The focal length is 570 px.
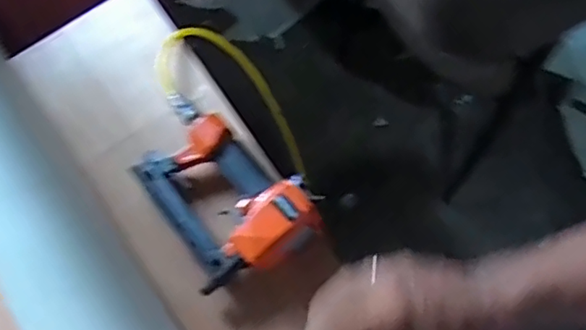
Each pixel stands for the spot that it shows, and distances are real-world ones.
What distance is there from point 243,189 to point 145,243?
0.427 ft

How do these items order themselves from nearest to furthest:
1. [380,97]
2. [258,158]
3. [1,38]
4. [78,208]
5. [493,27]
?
1. [78,208]
2. [258,158]
3. [493,27]
4. [380,97]
5. [1,38]

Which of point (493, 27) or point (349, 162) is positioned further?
point (349, 162)

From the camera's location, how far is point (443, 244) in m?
1.363

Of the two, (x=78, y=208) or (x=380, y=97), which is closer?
(x=78, y=208)

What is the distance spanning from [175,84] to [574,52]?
63.6cm

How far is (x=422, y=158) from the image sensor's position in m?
1.372

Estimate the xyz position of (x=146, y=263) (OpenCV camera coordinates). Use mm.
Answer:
(-170, 115, 658)

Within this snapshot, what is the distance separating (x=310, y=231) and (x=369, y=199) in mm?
839

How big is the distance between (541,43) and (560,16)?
7.1 centimetres

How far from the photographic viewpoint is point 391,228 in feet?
4.603

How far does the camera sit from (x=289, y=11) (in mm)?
1577

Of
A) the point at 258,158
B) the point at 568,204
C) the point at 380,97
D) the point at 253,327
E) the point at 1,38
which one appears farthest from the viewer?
the point at 1,38

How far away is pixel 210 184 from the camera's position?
680mm

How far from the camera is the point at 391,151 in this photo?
1411 mm

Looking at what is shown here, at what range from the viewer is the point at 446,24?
818mm

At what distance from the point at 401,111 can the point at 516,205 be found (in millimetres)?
349

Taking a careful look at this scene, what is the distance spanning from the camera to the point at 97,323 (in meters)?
0.454

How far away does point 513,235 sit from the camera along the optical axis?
1.279 metres

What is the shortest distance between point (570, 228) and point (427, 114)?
1.319 feet

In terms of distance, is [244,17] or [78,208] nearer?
[78,208]

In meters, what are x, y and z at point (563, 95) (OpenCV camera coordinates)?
(0.599, -0.154, 1.252)

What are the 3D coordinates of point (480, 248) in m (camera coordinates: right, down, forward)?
(0.436, 0.195, 1.321)
